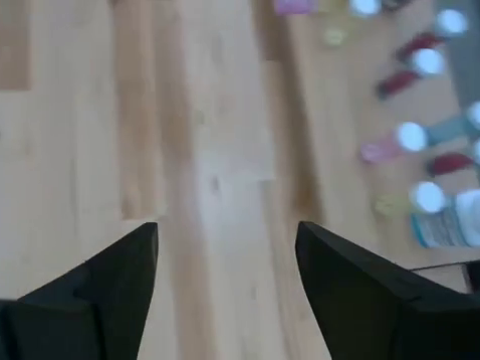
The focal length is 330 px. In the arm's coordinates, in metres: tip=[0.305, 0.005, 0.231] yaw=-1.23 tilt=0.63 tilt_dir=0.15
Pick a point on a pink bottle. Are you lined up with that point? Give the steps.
Pink bottle: at (407, 140)
Spot straight below the gripper: (176, 256)
Gap right in the picture ≈ 0.194 m
Gap up in the picture ≈ 0.099 m
Picture right, in the arm's axes = (cos(yaw), sin(yaw)) = (cos(-1.23), sin(-1.23)) = (0.334, -0.942)
Picture up, in the arm's axes = (-sin(yaw), cos(yaw)) = (0.942, 0.334)
Move = gap right · picture right + gap up · picture up = 0.194 · (0.334, -0.942) + 0.099 · (0.942, 0.334) = (0.158, -0.150) m
Goal = tip + move = (0.305, 0.005) + (0.158, -0.150) = (0.463, -0.145) m
Length of the move = √(0.158² + (-0.150)²) = 0.218 m
Lined up (within 0.02 m)? 0.218 ≥ 0.02, so no
